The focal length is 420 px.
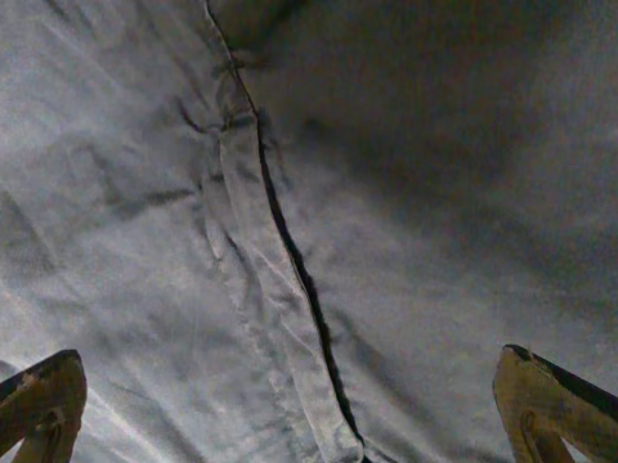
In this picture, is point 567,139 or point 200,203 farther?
point 200,203

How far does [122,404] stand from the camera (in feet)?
0.602

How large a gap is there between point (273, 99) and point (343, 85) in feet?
0.083

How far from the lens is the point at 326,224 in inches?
6.18

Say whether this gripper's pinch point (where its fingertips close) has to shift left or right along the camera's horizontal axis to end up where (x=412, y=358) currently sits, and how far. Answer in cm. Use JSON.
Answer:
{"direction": "right", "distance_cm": 4.4}

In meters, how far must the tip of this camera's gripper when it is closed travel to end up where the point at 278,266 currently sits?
0.073

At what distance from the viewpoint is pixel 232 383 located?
17.8 centimetres

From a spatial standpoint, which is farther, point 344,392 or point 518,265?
point 344,392

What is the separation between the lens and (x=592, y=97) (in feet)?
0.439

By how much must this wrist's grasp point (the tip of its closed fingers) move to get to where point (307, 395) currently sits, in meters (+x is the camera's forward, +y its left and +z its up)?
(0.079, -0.005, -0.034)

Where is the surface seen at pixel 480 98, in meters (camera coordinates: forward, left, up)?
(0.140, -0.056, 0.044)

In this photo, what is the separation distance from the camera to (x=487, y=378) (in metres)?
0.154

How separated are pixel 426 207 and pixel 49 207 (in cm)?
15.0

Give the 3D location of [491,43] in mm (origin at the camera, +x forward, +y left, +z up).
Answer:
(135, -58, 60)

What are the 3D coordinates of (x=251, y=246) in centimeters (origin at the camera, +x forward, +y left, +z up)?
(16.4, 2.3, -0.6)

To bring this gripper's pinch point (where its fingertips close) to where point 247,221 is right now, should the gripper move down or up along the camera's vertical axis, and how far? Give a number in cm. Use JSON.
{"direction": "up", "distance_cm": 3.8}

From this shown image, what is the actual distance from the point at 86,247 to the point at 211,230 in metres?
0.055

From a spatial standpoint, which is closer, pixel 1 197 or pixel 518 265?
pixel 518 265

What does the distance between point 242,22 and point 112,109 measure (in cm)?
6.0

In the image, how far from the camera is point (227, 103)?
0.153m

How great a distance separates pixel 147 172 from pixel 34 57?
62 mm

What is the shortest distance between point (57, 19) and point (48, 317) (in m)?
0.123

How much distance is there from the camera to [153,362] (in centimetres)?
17.8

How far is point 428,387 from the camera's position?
16.0cm

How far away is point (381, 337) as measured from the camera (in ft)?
0.529
